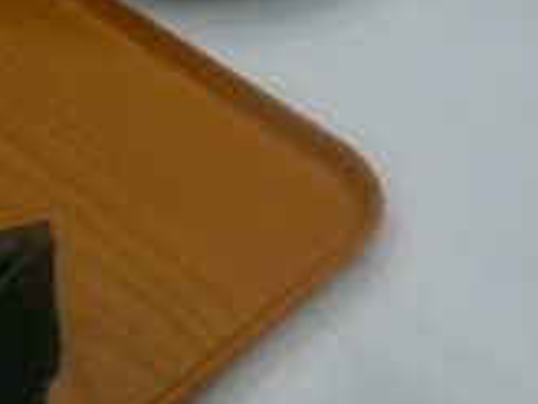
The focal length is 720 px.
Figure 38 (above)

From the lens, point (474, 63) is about 13.6 inches away.
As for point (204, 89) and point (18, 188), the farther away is point (204, 89).
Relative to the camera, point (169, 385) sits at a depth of 7.9 inches.
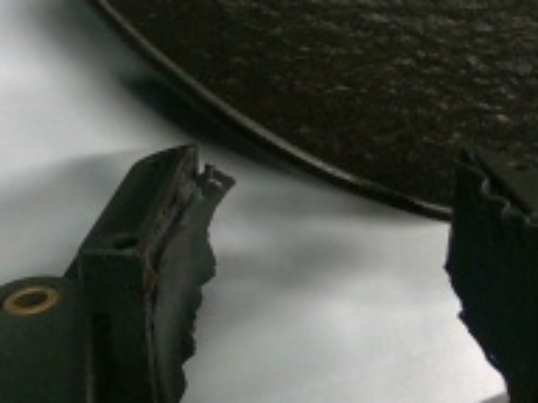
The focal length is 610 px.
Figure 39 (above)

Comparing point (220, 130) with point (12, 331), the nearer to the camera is point (12, 331).
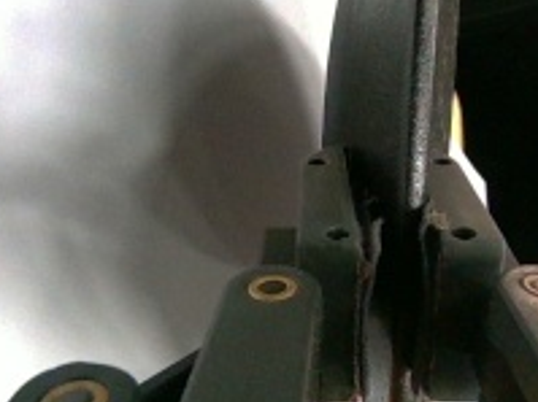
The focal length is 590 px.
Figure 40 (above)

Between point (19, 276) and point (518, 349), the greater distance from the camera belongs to point (19, 276).
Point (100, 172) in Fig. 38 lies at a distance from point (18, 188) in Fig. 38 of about 1.1 inches.
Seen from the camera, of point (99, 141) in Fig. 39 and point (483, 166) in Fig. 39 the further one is point (99, 141) in Fig. 39.
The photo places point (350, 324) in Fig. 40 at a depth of 3.2 inches.
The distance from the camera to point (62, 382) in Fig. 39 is 2.3 inches.
